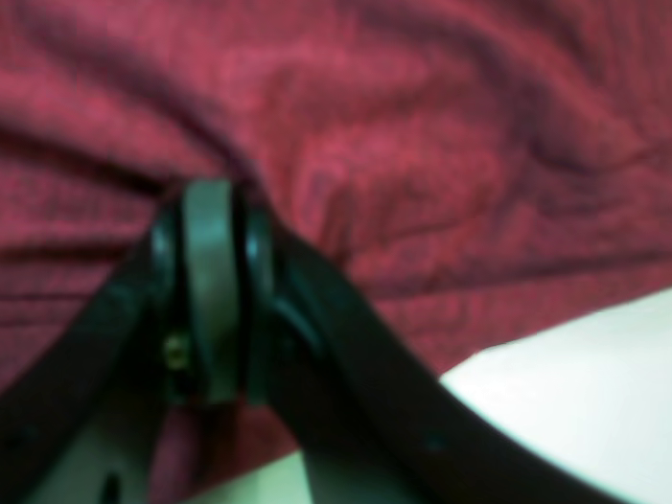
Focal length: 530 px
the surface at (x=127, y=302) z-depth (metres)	0.079
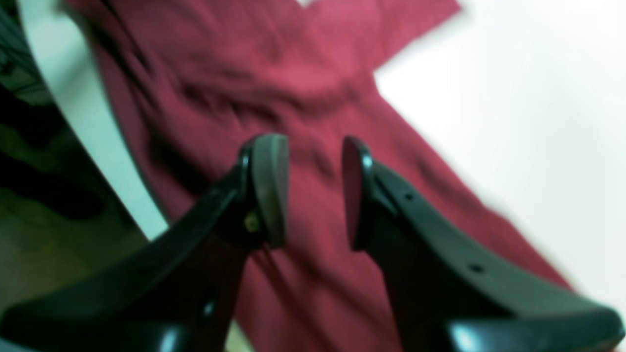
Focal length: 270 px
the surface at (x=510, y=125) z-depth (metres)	0.200
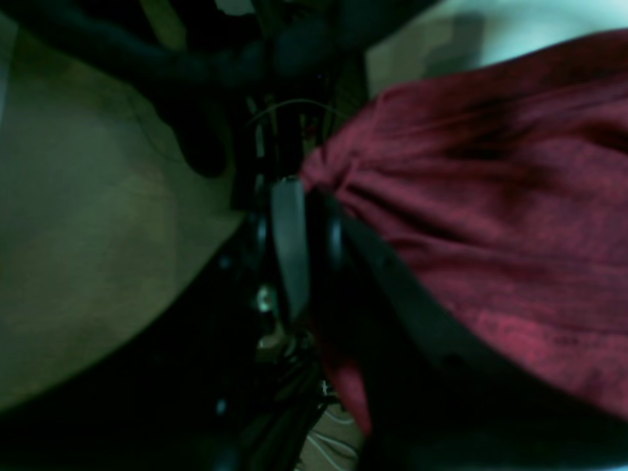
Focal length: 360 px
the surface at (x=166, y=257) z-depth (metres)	1.029
